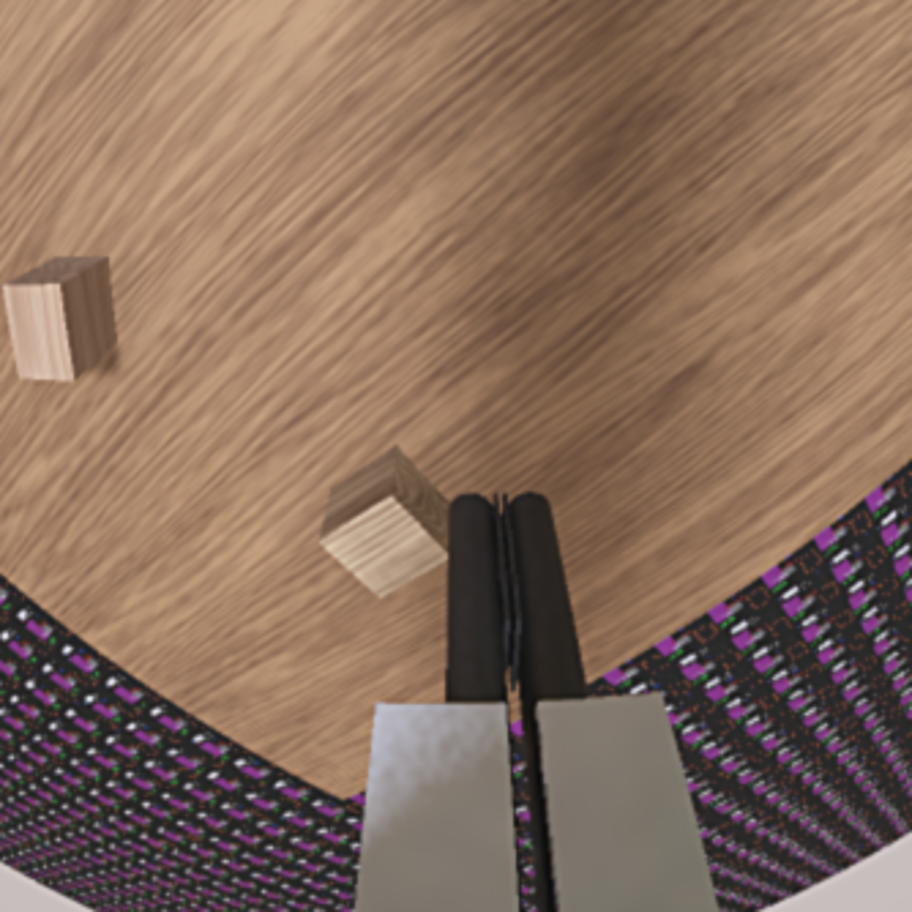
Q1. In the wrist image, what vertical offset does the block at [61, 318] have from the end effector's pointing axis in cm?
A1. 2.6 cm up

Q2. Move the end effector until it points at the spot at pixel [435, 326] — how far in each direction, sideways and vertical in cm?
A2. 1.9 cm to the left, 0.1 cm up

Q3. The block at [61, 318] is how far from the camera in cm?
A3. ~22.8 cm

